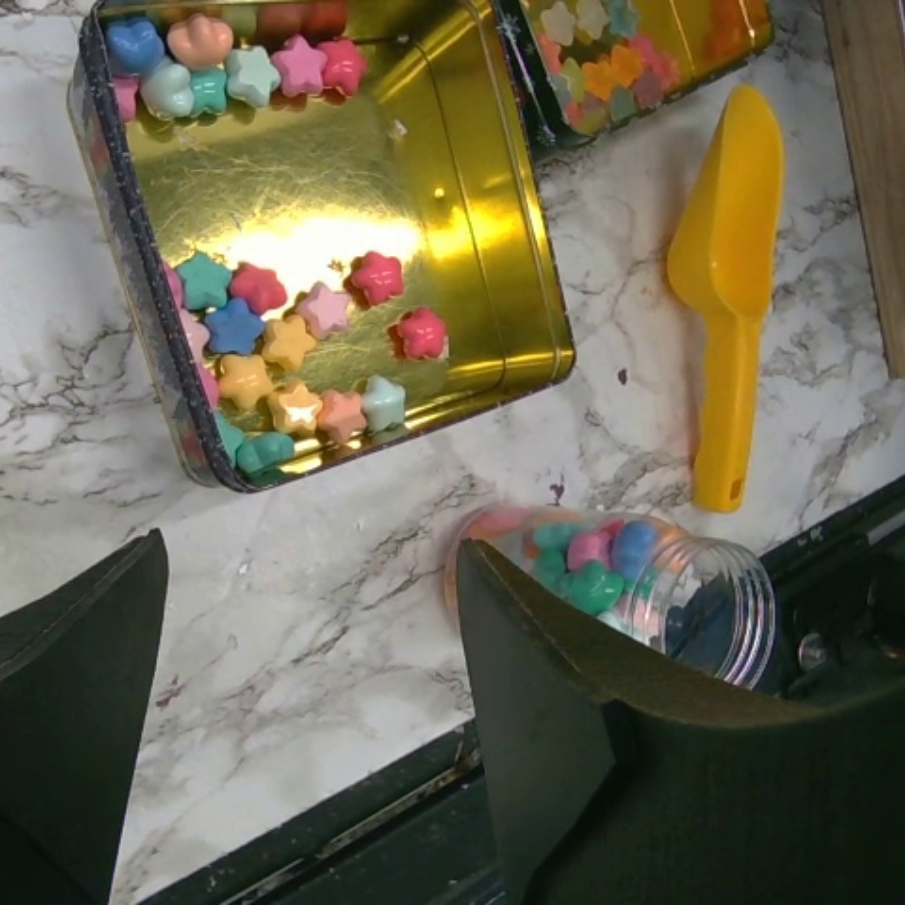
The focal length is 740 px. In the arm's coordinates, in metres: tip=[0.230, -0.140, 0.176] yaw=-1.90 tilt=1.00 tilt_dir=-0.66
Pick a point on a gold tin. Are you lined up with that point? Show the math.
Gold tin: at (415, 170)
Spot straight below the gripper: (142, 524)
Gap right in the picture ≈ 0.121 m
Gap up in the picture ≈ 0.163 m
Picture right, in the arm's axes = (cos(yaw), sin(yaw)) = (cos(-1.90), sin(-1.90)) = (-0.323, -0.946)
Picture up, in the arm's axes = (-sin(yaw), cos(yaw)) = (0.946, -0.323)
Move = gap right × picture right + gap up × picture up = 0.121 × (-0.323, -0.946) + 0.163 × (0.946, -0.323) = (0.115, -0.167) m
Target = tip + move = (0.230, -0.140) + (0.115, -0.167) = (0.345, -0.307) m
Distance to move = √(0.115² + (-0.167)²) = 0.203 m
Lined up (within 0.02 m)? 0.203 ≥ 0.02, so no
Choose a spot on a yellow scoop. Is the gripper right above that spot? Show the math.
Yellow scoop: at (721, 255)
Spot straight below the gripper: (142, 524)
Gap right in the picture ≈ 0.292 m
Gap up in the picture ≈ 0.139 m
Picture right, in the arm's axes = (cos(yaw), sin(yaw)) = (cos(-1.90), sin(-1.90)) = (-0.323, -0.946)
Picture up, in the arm's axes = (-sin(yaw), cos(yaw)) = (0.946, -0.323)
Move = gap right × picture right + gap up × picture up = 0.292 × (-0.323, -0.946) + 0.139 × (0.946, -0.323) = (0.037, -0.321) m
Target = tip + move = (0.230, -0.140) + (0.037, -0.321) = (0.267, -0.461) m
Distance to move = √(0.037² + (-0.321)²) = 0.323 m
Lined up (within 0.02 m)? 0.323 ≥ 0.02, so no
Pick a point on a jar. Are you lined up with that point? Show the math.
Jar: at (687, 594)
Spot straight below the gripper: (142, 524)
Gap right in the picture ≈ 0.180 m
Gap up in the picture ≈ -0.025 m
Picture right, in the arm's axes = (cos(yaw), sin(yaw)) = (cos(-1.90), sin(-1.90)) = (-0.323, -0.946)
Picture up, in the arm's axes = (-sin(yaw), cos(yaw)) = (0.946, -0.323)
Move = gap right × picture right + gap up × picture up = 0.180 × (-0.323, -0.946) + (-0.025) × (0.946, -0.323) = (-0.082, -0.162) m
Target = tip + move = (0.230, -0.140) + (-0.082, -0.162) = (0.148, -0.302) m
Distance to move = √((-0.082)² + (-0.162)²) = 0.182 m
Lined up (within 0.02 m)? 0.182 ≥ 0.02, so no
